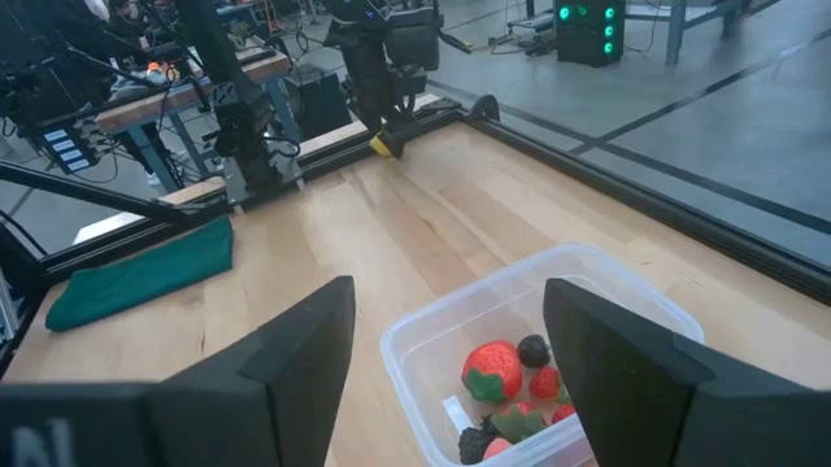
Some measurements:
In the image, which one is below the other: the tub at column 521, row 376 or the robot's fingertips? The tub at column 521, row 376
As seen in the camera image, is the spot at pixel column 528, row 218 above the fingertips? Yes
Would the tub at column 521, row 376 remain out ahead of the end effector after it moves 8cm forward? Yes
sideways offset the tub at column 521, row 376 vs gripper 6.7cm right
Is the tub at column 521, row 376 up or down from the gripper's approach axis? Down
